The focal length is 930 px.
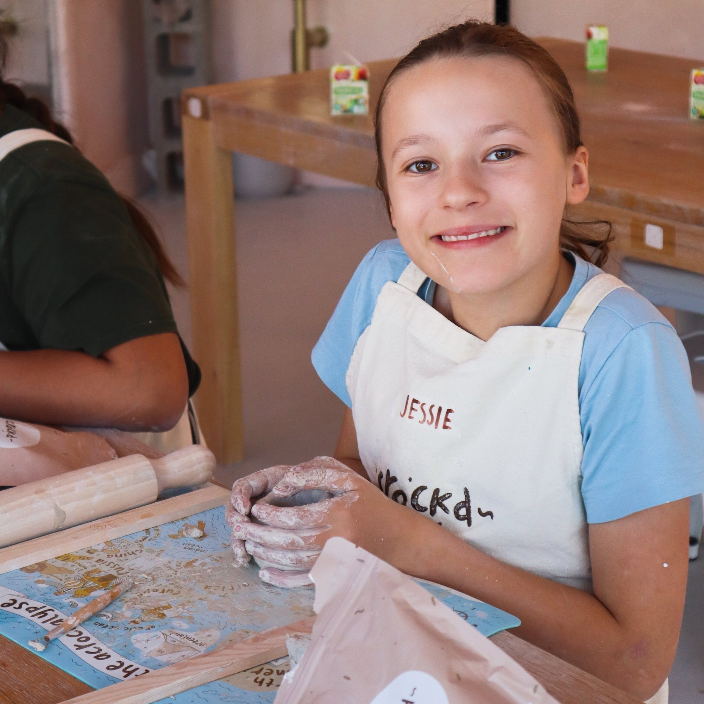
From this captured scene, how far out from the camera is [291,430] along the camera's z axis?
107 inches

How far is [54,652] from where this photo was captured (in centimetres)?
66

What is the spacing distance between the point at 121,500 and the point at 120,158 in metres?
4.18

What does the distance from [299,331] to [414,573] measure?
2606mm

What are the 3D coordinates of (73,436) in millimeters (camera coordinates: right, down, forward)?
(-300, 91, 1000)

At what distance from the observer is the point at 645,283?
1.84m

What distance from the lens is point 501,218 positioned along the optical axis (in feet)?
2.73

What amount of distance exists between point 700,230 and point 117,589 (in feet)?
3.61

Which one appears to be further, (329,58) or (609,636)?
(329,58)

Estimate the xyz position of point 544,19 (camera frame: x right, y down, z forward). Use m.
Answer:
(0.86, -1.48, 4.13)

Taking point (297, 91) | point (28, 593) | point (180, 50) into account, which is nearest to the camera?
point (28, 593)

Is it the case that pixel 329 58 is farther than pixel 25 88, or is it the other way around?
pixel 329 58

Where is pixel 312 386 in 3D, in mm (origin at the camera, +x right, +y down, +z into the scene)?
(-127, 113, 3006)

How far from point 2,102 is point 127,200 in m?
0.22

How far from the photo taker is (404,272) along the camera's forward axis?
1.04 metres

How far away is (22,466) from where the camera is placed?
93cm

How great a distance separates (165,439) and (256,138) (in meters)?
1.09

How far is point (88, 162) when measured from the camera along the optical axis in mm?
1298

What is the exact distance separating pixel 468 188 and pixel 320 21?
13.9 ft

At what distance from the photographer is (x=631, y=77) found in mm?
2484

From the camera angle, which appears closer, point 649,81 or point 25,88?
point 649,81

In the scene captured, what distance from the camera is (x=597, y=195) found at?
1563mm

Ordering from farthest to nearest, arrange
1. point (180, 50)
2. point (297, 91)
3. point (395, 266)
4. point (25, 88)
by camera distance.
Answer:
point (180, 50)
point (25, 88)
point (297, 91)
point (395, 266)
